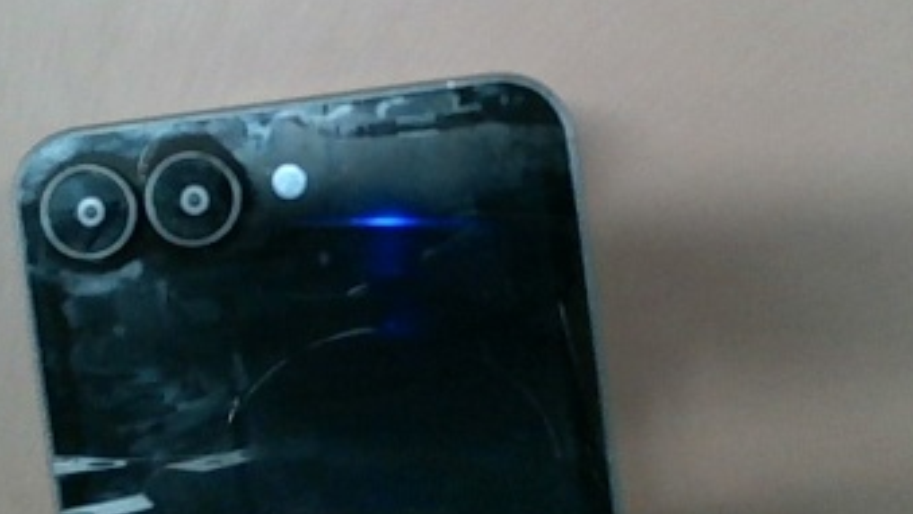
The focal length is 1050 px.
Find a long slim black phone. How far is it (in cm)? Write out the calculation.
Position in the image: (313, 308)
Edges: (52, 450), (597, 379)
Apparent size = sqrt((597 - 52)**2 + (450 - 379)**2) = 550 px
Actual size ~ 6.8 cm
Distance = focal length * actual size / apparent size = 1050 * 6.8 / 550 = 13.0 cm
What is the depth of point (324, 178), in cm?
12.8
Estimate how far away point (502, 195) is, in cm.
13.0
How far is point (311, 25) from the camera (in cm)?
16.2
